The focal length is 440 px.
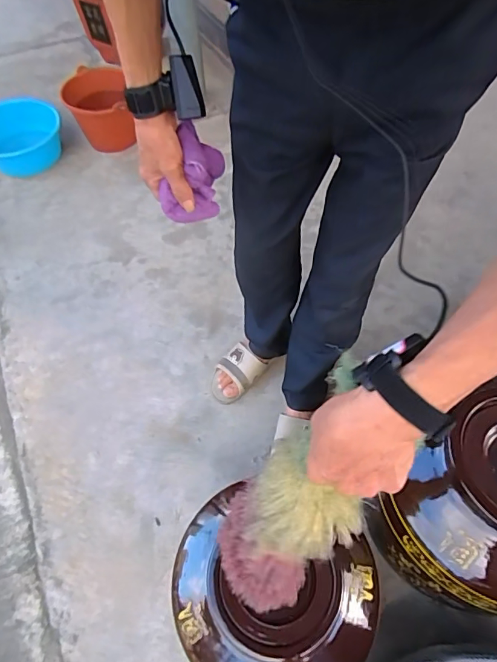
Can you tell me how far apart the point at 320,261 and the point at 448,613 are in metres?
0.72

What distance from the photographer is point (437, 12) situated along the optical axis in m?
0.43

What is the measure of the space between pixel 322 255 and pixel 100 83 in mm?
1293

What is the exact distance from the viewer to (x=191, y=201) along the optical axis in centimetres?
62.1

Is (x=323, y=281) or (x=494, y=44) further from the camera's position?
(x=323, y=281)

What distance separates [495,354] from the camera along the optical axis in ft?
1.01

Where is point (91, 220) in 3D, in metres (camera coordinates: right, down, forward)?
(-0.514, -0.361, 1.426)

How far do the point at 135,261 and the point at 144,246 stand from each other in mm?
73

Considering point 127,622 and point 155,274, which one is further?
point 155,274

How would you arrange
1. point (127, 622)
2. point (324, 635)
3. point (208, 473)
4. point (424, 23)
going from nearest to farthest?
1. point (424, 23)
2. point (324, 635)
3. point (127, 622)
4. point (208, 473)

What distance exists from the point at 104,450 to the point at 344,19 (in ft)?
3.05

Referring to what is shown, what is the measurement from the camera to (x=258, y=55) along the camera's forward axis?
0.52m

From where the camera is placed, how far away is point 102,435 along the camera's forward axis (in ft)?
3.39

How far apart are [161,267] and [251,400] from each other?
51.5 centimetres

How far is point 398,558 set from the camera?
682mm

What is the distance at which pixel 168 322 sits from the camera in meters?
1.20

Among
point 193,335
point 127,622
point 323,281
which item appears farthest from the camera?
point 193,335

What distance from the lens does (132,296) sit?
4.117 feet

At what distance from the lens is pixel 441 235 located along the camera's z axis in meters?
1.39

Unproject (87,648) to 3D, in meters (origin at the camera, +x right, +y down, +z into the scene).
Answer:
(-0.299, 0.592, 0.811)

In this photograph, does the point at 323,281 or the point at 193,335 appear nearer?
the point at 323,281

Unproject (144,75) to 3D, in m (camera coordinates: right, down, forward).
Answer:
(-0.122, -0.299, 0.509)

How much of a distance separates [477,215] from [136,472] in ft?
4.20
